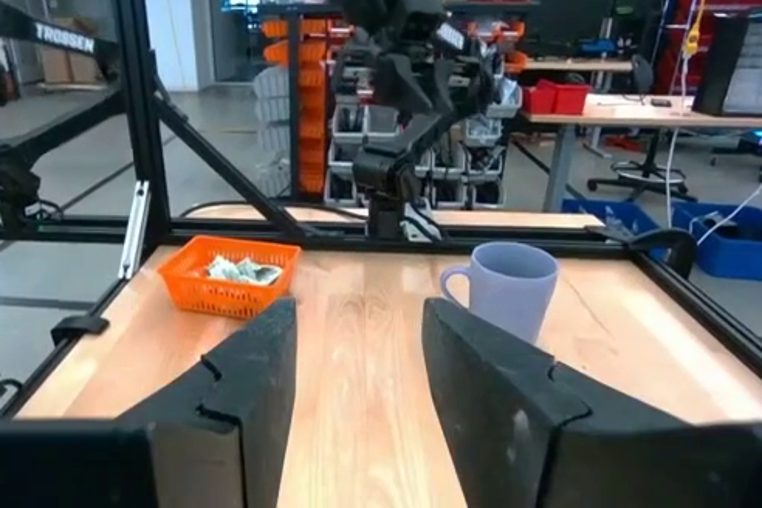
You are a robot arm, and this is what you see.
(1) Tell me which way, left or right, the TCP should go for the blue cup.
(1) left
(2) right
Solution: (2)
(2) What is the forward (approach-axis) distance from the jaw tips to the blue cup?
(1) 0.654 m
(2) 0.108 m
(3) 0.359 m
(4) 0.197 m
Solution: (3)
